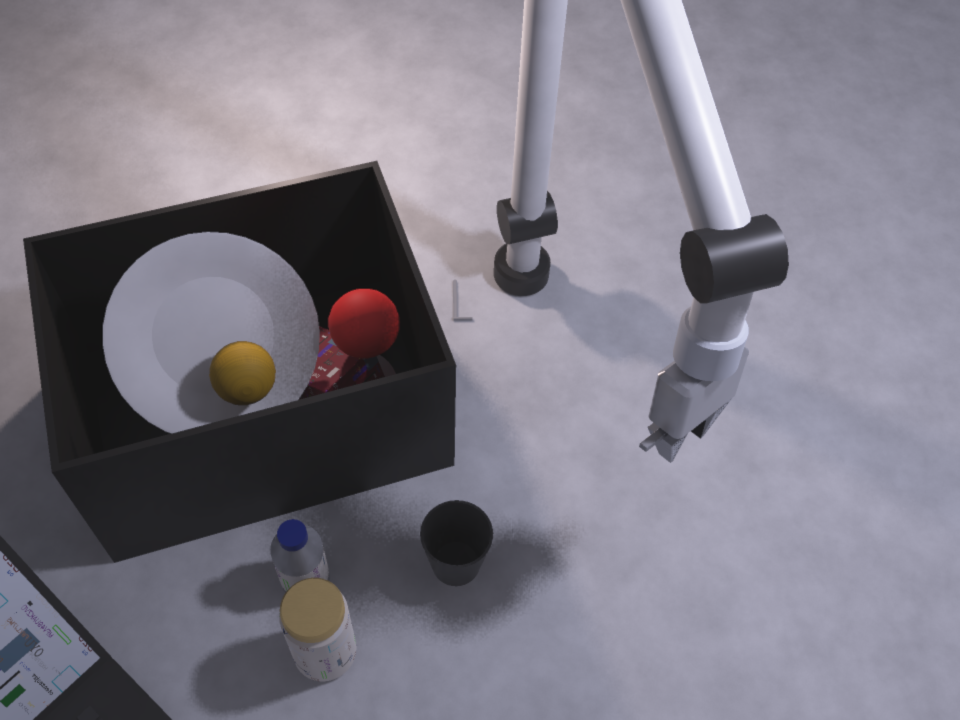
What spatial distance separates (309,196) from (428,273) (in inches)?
9.46

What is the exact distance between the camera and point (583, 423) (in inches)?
49.87

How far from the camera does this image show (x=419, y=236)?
1.425m

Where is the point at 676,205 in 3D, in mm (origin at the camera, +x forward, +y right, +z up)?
(1471, 281, 221)

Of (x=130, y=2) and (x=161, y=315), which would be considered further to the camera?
(x=130, y=2)

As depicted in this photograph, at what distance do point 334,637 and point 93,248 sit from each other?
1.701ft

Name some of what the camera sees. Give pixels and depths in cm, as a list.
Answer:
- jar (318,629): 97.7 cm
- bottle (298,554): 105.0 cm

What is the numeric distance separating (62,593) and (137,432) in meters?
0.207

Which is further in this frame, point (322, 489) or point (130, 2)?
point (130, 2)

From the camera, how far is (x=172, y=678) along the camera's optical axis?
3.546ft

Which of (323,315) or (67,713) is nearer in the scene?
(67,713)

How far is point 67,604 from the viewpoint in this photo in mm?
1122

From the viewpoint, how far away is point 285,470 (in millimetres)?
1107

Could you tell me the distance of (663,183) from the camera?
4.900ft

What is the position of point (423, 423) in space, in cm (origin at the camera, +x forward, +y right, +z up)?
(112.2, -6.2, -6.9)

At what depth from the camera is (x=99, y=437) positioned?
4.001 feet

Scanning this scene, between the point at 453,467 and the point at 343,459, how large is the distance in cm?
15.6

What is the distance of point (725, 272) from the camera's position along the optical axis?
762 mm
